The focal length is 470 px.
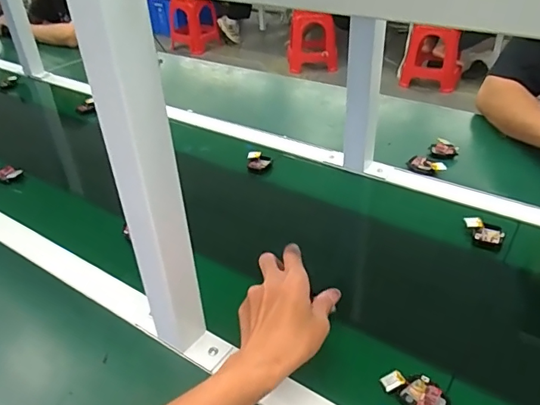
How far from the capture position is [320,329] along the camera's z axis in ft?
1.457

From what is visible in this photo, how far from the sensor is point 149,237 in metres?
0.428

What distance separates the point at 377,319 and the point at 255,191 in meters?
0.414

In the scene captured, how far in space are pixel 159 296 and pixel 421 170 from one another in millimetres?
501

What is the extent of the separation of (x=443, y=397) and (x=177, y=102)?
89.1 cm

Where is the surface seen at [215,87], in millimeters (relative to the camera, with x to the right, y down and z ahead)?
(-133, -282, 1157)

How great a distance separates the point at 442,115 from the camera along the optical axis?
3.327 ft

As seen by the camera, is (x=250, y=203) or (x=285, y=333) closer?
(x=285, y=333)

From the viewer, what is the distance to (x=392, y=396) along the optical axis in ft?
1.528

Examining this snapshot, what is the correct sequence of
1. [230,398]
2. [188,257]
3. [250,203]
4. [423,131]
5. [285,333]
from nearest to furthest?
[230,398] < [285,333] < [188,257] < [250,203] < [423,131]

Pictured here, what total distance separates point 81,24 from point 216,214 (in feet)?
1.680

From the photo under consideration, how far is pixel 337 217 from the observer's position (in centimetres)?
89.3

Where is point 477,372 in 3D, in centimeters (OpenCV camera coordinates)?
(50.8, 41.7, 116.1)

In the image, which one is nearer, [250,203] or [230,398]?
[230,398]

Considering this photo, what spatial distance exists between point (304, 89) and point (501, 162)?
46.2cm

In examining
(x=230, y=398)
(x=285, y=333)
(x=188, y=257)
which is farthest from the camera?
(x=188, y=257)

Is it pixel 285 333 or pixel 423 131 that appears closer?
pixel 285 333

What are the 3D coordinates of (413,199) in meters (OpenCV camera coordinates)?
(0.273, -0.006, 0.898)

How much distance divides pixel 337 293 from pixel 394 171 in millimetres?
352

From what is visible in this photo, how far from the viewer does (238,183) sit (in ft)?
2.704

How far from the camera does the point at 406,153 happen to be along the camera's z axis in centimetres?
86.2

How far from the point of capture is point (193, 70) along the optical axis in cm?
122.5

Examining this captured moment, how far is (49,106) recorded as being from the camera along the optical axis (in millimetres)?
1299
